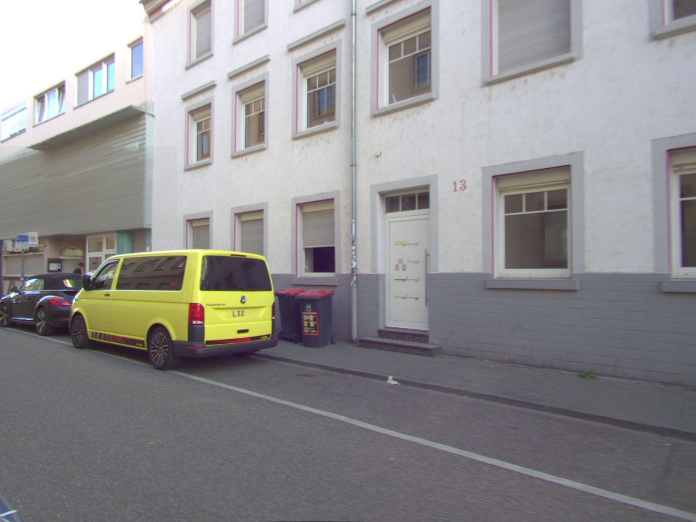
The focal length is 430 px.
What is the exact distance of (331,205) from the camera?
9281 mm

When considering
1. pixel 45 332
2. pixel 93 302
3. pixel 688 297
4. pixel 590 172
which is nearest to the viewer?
pixel 688 297

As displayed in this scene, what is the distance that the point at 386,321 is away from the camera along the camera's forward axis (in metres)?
8.42

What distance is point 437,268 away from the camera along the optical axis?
762 centimetres

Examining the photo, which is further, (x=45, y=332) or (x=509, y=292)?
(x=45, y=332)

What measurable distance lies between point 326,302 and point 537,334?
3675 mm

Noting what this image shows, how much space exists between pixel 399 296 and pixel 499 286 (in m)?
1.97

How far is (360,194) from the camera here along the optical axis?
28.2 ft

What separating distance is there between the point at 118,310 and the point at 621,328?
25.4ft

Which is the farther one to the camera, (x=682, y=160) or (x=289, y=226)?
(x=289, y=226)

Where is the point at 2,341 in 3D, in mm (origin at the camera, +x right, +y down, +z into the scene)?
(-7420, 1685, 8831)

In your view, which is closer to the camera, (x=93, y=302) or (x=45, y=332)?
(x=93, y=302)

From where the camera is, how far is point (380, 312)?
8.32 metres

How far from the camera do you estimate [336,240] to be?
30.2 feet

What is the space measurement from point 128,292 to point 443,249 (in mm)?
5477

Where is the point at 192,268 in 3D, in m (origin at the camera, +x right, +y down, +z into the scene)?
(-2.36, 0.10, 6.42)

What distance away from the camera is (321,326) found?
8.35 meters

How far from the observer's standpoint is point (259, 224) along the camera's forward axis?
1064 cm

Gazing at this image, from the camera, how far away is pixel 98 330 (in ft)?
25.7

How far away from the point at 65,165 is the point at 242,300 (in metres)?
13.6

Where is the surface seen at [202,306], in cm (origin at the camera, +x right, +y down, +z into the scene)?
(-219, 67, 638)

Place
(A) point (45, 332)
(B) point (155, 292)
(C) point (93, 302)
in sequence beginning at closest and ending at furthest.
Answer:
(B) point (155, 292), (C) point (93, 302), (A) point (45, 332)

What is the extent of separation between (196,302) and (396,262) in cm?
382
